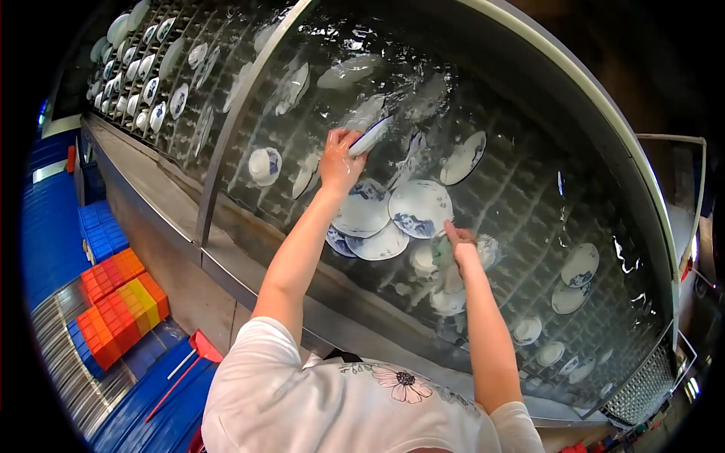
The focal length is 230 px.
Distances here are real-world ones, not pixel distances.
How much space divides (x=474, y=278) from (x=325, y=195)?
0.312 m

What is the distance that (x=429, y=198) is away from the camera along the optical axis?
20.39 inches

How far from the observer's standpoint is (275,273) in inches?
13.15

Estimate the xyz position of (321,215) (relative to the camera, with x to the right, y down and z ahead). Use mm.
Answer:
(-95, -32, 377)

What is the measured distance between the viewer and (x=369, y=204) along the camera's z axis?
0.517 meters

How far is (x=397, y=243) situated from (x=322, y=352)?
293mm

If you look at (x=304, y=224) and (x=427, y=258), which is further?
(x=427, y=258)

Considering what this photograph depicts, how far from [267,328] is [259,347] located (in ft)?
0.106

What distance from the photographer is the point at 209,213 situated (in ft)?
1.250

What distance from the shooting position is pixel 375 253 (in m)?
0.515

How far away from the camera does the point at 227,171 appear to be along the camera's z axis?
0.504m

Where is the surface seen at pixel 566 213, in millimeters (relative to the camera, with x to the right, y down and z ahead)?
(463, -52, 433)

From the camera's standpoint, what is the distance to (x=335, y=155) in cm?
37.8

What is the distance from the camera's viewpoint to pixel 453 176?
18.66 inches

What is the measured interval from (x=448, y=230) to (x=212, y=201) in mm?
481

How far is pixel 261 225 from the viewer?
0.562 m

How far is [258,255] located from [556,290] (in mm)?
864

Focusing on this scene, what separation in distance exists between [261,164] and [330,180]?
24.2 centimetres

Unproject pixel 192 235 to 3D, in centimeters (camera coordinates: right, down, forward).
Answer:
(-42.2, 0.3, 40.3)
